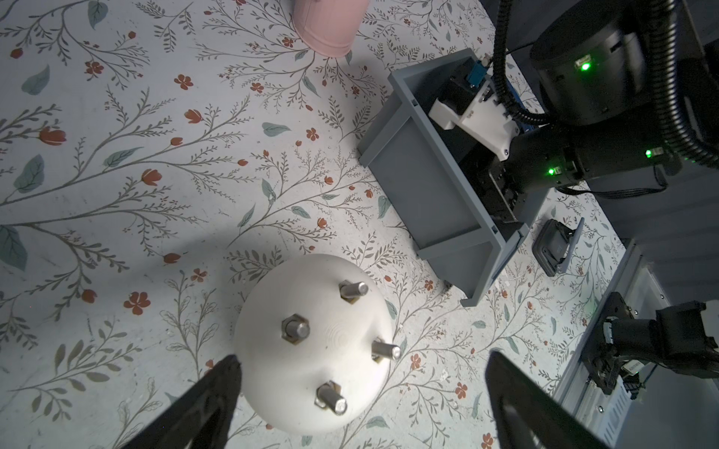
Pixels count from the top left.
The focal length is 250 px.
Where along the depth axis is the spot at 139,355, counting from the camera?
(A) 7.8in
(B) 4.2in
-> (A) 7.8in
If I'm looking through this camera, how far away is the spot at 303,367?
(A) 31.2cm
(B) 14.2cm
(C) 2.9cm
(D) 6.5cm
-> (B) 14.2cm
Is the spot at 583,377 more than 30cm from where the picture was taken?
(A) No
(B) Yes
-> (B) Yes
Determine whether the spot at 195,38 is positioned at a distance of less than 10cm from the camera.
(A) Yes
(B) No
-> (B) No
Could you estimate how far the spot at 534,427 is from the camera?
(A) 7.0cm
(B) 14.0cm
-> (A) 7.0cm
